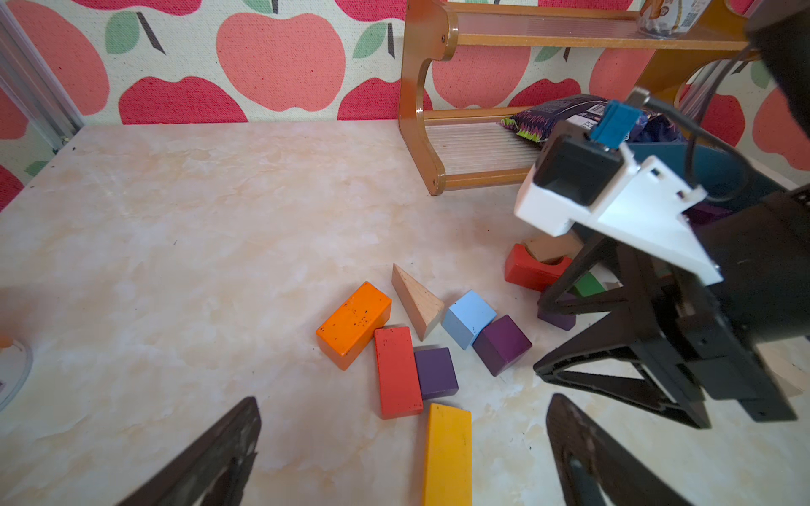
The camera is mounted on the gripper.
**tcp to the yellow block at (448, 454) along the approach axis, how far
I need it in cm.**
4.4 centimeters

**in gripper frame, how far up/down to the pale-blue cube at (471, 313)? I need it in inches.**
down 2.5 inches

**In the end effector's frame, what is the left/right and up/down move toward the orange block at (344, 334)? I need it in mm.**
left 42 millimeters, then down 64 millimeters

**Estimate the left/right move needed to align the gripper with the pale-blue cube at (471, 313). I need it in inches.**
right 2.3 inches

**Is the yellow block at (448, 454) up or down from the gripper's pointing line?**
down

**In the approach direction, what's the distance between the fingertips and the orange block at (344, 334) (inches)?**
4.0 inches

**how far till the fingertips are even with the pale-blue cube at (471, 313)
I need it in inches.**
4.9 inches

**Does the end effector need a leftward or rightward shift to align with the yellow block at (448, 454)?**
right

